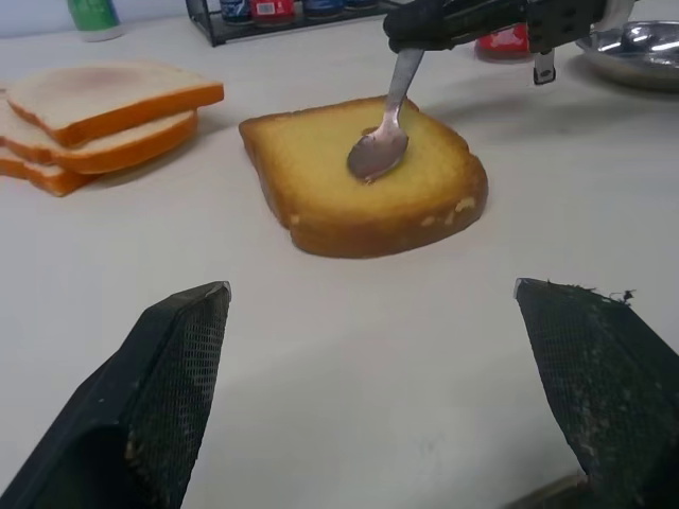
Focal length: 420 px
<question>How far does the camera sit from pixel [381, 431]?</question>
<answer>12.1 cm</answer>
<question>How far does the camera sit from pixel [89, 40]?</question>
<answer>53.7 cm</answer>
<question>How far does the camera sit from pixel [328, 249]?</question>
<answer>18.1 cm</answer>
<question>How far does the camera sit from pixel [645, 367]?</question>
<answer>6.1 cm</answer>
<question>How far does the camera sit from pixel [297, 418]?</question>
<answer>12.3 cm</answer>
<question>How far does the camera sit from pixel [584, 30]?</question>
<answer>23.4 cm</answer>
